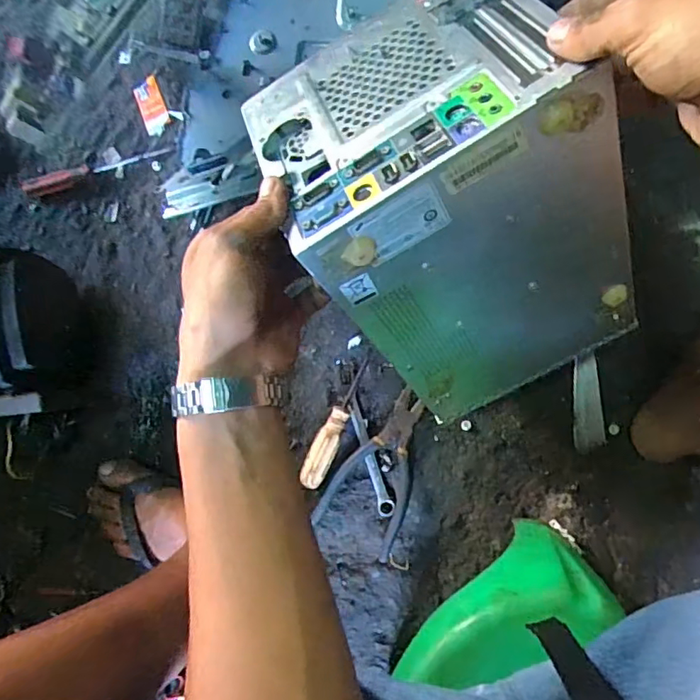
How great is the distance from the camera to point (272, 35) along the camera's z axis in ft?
2.21

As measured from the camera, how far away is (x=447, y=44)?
0.34m

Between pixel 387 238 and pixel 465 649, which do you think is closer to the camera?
pixel 387 238

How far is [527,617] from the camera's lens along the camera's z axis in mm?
451

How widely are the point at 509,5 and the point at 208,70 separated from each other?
0.46 meters

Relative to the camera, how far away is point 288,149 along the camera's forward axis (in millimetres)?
376

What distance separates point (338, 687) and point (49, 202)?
0.66 metres

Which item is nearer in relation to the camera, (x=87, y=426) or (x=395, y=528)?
(x=395, y=528)

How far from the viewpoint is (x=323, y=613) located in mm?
275

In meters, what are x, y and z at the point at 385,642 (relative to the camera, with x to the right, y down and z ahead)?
(0.039, 0.322, 0.605)

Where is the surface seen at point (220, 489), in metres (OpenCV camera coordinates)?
(-0.066, 0.071, 0.279)

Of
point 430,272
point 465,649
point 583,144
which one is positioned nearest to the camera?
point 583,144

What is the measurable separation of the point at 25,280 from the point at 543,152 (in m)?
0.52

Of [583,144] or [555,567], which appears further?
[555,567]

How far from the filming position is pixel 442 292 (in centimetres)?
38.6

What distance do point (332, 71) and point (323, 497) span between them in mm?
427

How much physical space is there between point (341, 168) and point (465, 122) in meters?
0.08

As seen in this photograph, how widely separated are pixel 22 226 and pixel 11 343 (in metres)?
0.20

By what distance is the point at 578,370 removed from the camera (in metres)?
0.60

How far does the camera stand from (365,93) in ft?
1.17

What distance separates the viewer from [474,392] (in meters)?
0.51

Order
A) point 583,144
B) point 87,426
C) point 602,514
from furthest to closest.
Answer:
point 87,426 > point 602,514 > point 583,144

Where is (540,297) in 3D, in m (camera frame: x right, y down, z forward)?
(0.145, -0.040, 0.419)
